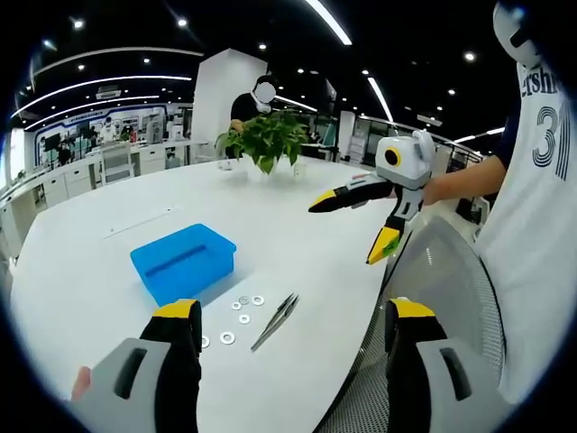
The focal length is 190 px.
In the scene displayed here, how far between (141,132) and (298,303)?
5664 millimetres

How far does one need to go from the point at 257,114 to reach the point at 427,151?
157.4 cm

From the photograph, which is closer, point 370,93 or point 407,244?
point 407,244

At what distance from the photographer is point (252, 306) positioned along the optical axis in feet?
0.87

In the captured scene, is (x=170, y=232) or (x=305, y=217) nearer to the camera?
(x=170, y=232)

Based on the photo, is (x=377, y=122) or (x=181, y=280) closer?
(x=181, y=280)

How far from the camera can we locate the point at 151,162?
1967 mm

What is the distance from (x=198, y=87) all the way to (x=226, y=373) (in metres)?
4.06

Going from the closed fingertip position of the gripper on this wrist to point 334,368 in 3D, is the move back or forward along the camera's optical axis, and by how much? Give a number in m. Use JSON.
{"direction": "forward", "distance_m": 0.065}

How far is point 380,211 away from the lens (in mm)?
728

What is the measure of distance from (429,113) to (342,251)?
227.60 inches

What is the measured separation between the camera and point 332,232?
1.688ft

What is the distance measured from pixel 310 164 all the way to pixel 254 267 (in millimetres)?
1301

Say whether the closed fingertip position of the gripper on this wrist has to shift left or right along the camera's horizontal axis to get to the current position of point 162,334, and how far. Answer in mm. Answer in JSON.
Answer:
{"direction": "left", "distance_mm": 62}

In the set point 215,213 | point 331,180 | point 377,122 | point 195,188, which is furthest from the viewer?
point 377,122

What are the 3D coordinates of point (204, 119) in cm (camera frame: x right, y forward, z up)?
(-158.1, 282.7, 176.7)

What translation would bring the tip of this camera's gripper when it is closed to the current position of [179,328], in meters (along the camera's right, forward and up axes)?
(-0.057, -0.048, 0.006)

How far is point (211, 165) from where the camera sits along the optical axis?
1111mm

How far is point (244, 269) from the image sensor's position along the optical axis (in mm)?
337

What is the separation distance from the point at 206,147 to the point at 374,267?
9.805 ft

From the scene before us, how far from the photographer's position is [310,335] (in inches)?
9.00

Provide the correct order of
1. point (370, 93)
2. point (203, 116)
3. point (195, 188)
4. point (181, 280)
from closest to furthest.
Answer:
point (181, 280)
point (195, 188)
point (203, 116)
point (370, 93)

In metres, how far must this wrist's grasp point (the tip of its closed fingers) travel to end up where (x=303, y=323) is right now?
0.16

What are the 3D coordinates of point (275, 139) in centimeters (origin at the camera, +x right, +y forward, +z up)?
(-6.7, 70.7, 31.1)

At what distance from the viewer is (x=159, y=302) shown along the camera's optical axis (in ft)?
0.65

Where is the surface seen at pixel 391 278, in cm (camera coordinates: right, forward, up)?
(21.9, 36.4, -13.3)

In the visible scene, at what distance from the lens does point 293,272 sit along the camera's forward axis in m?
0.35
